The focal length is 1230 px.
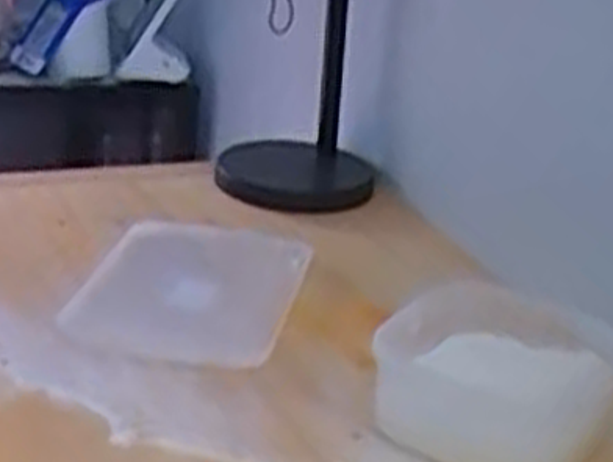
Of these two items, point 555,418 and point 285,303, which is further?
point 285,303

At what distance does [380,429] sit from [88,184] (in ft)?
1.557

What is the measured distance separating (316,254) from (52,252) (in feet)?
0.758

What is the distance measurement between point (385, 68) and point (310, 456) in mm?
564

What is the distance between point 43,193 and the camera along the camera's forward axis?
116.5 cm

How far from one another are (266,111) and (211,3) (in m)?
0.224

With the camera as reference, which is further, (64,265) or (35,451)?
(64,265)

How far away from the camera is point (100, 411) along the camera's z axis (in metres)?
0.834

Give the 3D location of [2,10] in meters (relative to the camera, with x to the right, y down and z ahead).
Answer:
(-0.399, -0.290, 1.651)

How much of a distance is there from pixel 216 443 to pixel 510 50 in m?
0.522

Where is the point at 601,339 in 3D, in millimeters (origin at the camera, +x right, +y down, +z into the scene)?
(216, 79, 891)

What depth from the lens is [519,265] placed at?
113.0cm

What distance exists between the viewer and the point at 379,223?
46.20 inches

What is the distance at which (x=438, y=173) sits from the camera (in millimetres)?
1229

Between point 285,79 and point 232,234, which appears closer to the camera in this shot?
point 232,234

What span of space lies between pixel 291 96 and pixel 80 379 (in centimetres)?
55.7

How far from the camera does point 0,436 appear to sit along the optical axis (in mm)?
795

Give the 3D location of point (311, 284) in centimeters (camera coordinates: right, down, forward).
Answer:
(0.5, 4.5, 104.6)

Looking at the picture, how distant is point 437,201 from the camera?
122.8cm

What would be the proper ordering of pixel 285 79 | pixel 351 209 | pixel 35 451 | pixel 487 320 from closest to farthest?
pixel 35 451 < pixel 487 320 < pixel 351 209 < pixel 285 79

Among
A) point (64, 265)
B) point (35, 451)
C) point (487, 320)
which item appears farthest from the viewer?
point (64, 265)

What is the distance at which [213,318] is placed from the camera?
97.2 cm

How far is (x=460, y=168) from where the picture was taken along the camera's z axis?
120.9 cm
